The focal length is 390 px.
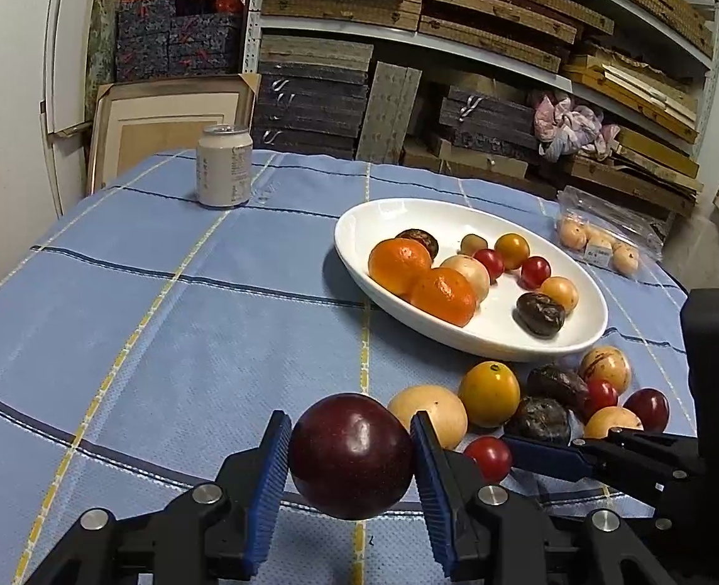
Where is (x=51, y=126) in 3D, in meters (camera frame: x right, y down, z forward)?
(-1.075, -0.620, 0.950)

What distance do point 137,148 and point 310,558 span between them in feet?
4.748

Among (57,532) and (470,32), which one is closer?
(57,532)

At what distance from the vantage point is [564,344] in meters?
0.279

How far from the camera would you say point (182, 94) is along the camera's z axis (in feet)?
3.678

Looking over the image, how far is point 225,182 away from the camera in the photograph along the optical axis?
1.310 feet

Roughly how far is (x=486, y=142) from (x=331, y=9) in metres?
0.725

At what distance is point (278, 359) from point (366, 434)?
0.145m

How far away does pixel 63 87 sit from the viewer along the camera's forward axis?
3.075ft

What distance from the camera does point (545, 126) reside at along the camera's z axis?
120.1cm

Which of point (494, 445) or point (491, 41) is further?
point (491, 41)

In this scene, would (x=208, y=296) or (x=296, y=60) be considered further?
(x=296, y=60)

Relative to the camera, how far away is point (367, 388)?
9.10 inches

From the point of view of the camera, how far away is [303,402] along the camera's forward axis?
21.3 cm

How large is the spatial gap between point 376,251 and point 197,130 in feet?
3.864

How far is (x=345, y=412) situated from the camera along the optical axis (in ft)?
0.356

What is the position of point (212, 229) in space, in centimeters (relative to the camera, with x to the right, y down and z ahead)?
(-14.8, -6.6, 37.0)

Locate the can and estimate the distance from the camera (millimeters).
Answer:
(224,166), 387 millimeters
